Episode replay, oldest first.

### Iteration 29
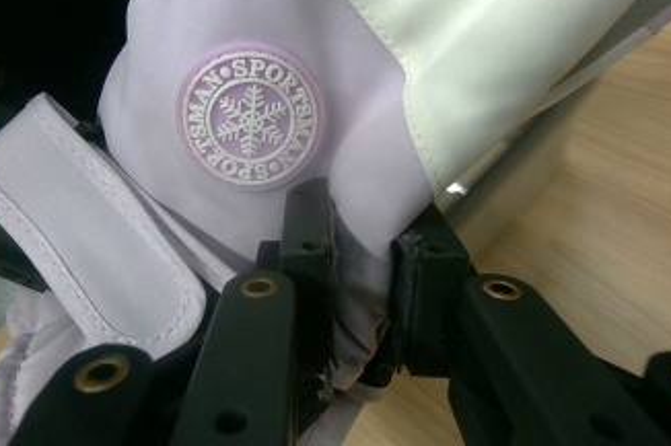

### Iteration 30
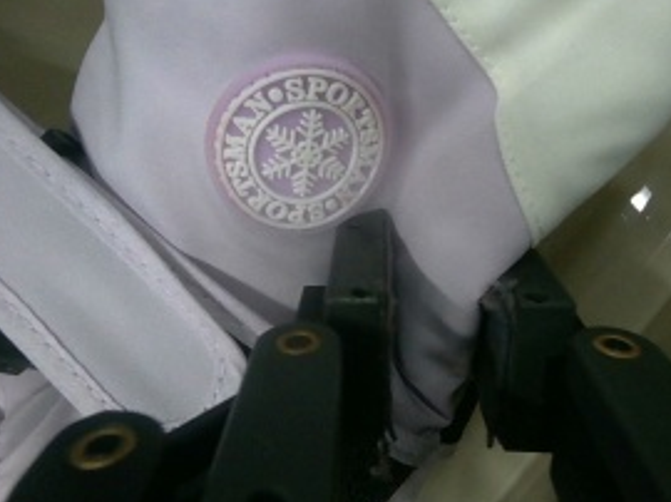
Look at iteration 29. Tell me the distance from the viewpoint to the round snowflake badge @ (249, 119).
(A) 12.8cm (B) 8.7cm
B
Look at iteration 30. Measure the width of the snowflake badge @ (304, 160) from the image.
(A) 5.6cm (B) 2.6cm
B
